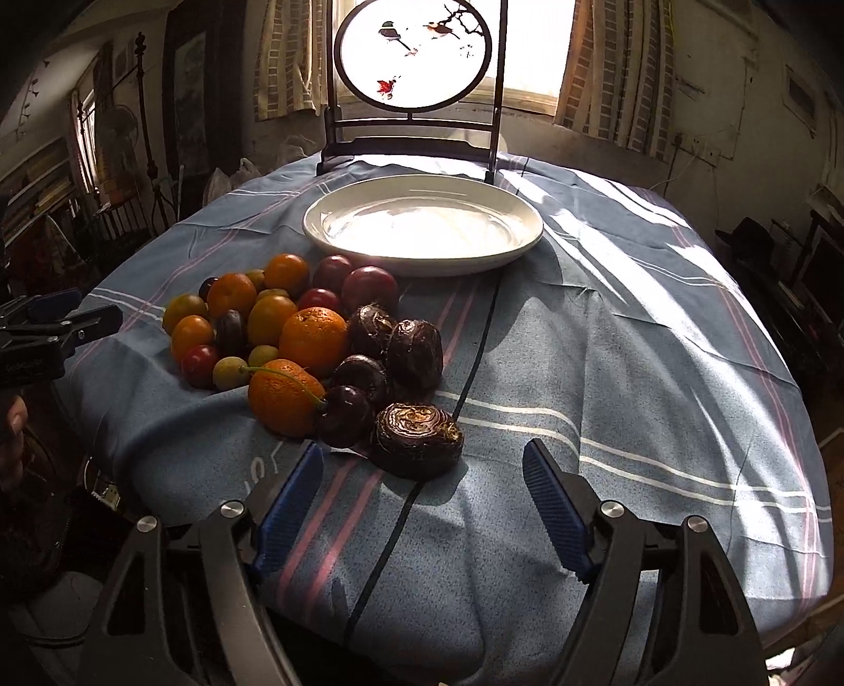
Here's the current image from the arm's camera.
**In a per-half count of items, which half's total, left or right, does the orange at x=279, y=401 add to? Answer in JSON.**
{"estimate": "left"}

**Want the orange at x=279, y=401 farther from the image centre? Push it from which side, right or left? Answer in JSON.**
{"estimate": "right"}

